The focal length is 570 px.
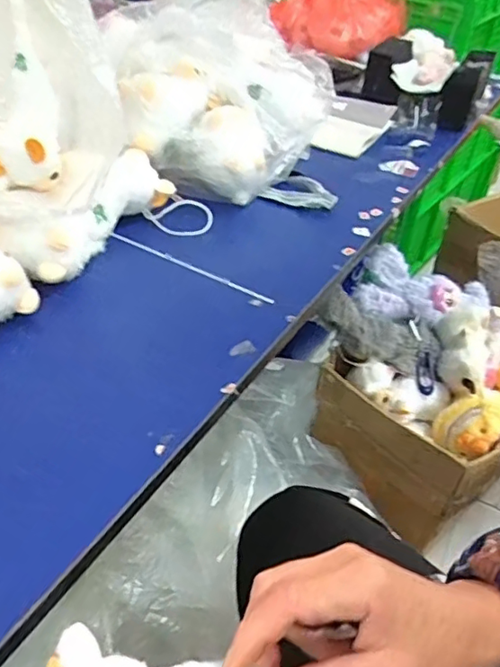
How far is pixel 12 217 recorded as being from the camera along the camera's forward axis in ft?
1.215

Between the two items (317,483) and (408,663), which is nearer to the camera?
(408,663)

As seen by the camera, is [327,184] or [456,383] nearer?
[327,184]

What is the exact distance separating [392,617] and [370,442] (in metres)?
0.586

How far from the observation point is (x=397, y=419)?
79.1cm

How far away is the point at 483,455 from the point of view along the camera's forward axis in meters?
0.752

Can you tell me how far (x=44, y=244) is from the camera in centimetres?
44.0

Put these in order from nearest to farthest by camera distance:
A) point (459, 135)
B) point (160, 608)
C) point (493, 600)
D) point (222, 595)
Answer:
point (493, 600) → point (160, 608) → point (222, 595) → point (459, 135)

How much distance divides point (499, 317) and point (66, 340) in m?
0.696

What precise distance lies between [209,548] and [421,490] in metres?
0.332

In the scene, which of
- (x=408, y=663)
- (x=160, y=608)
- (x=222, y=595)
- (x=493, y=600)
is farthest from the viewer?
(x=222, y=595)

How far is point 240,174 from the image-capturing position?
55.1 cm

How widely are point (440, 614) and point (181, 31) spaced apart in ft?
1.654

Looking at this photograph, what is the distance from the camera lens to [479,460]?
2.447ft

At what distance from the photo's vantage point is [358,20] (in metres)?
0.859

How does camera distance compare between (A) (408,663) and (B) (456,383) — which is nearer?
(A) (408,663)

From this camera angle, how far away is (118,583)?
1.731 feet

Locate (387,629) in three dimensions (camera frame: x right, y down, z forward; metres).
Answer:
(0.062, 0.134, 0.257)

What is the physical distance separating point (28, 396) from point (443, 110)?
2.103 ft

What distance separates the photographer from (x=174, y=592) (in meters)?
0.556

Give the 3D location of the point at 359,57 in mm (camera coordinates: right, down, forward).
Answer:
(166, -420, 879)

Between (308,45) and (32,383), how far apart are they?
2.297 ft

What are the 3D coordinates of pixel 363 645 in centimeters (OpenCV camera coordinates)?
(5.2, 14.3, 26.1)
